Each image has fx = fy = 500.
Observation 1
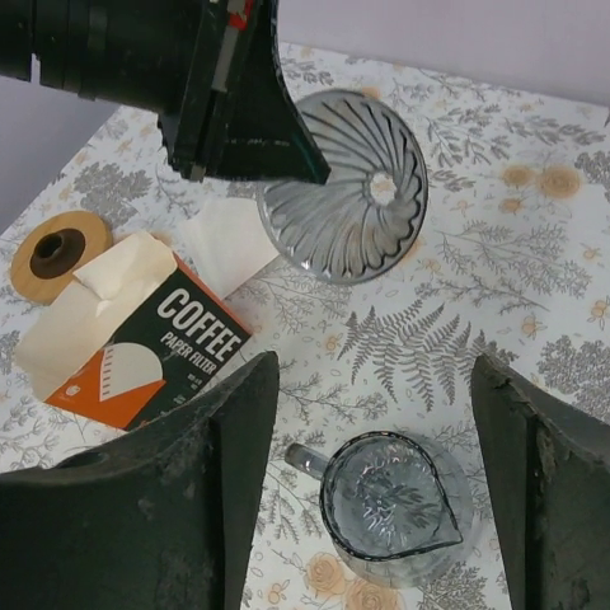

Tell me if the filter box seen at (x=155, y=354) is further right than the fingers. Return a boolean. false
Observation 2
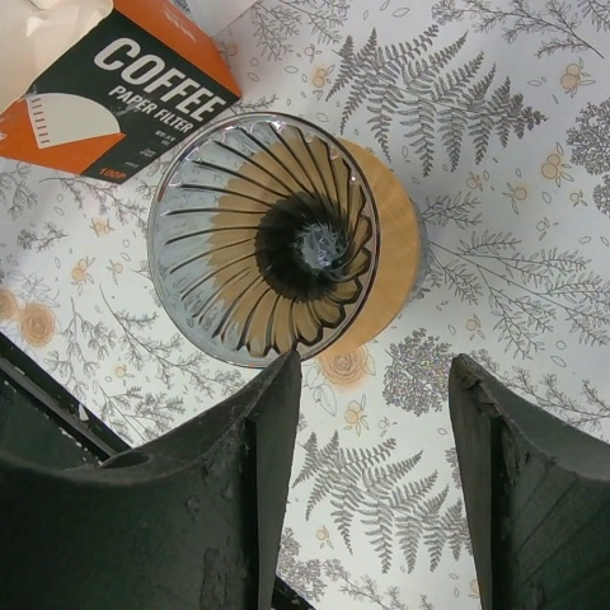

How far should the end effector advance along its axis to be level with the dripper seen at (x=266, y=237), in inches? approx. 4.8 inches
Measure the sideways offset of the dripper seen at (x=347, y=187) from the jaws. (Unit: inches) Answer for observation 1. 0.6 inches left
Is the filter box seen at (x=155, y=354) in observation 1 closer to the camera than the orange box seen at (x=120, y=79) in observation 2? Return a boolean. false
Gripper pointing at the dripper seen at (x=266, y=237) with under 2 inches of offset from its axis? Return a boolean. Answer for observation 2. false
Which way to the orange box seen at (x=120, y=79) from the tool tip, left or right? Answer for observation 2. left
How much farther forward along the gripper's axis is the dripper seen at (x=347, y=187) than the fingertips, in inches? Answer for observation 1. approx. 6.6 inches
